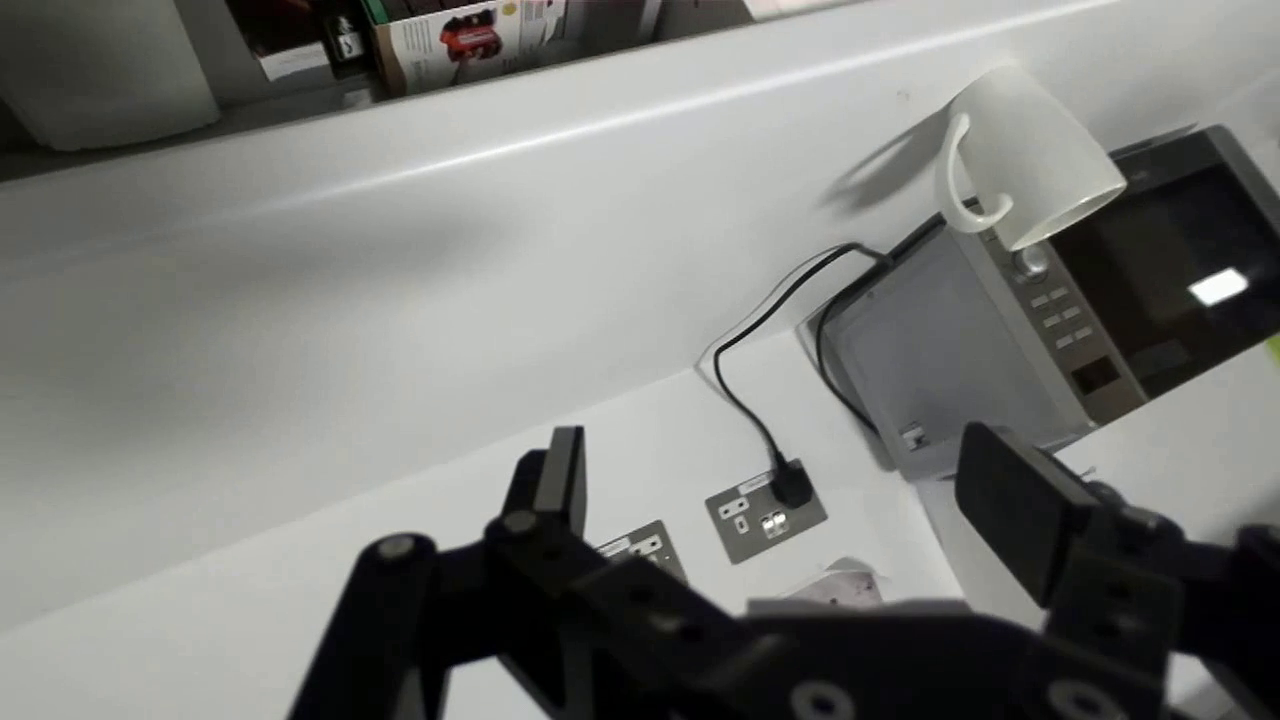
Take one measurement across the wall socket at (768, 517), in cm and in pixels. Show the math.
Actual size ≈ 8.6 cm
Edge pixels: (749, 479), (781, 542)
Size in the image = √((781 − 749)² + (542 − 479)²) = 71 px
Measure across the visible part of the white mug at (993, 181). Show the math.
Actual size ≈ 9.6 cm
Edge pixels: (948, 219), (1073, 115)
Size in the image = √((1073 − 948)² + (219 − 115)²) = 163 px
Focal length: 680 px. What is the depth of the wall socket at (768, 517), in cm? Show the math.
Depth = focal length × actual size ÷ size in the image = 680 × 8.6 ÷ 71 = 82.4 cm
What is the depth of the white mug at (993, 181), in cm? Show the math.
Depth = focal length × actual size ÷ size in the image = 680 × 9.6 ÷ 163 = 40.0 cm
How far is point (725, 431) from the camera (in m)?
0.888
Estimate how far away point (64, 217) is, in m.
0.245
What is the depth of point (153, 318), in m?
0.293
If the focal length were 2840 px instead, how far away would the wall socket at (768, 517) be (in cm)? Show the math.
Depth = focal length × actual size ÷ size in the image = 2840 × 8.6 ÷ 71 = 344.0 cm
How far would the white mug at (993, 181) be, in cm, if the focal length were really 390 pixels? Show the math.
Depth = focal length × actual size ÷ size in the image = 390 × 9.6 ÷ 163 = 23.0 cm
